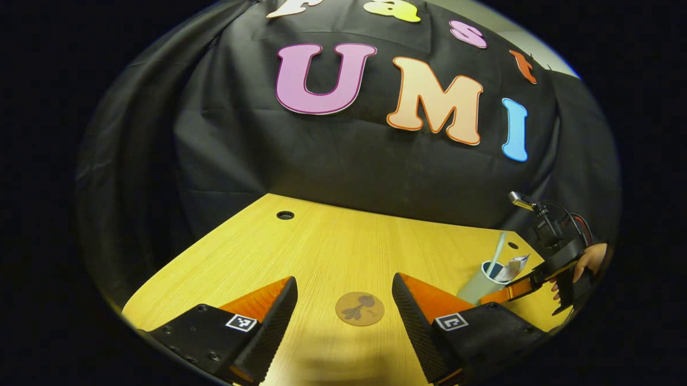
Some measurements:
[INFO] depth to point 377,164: 57.1cm.
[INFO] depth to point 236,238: 37.3cm.
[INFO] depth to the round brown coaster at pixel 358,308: 24.8cm.
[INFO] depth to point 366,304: 26.0cm.
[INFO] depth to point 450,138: 50.9cm.
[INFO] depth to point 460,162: 53.2cm.
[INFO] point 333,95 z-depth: 48.3cm.
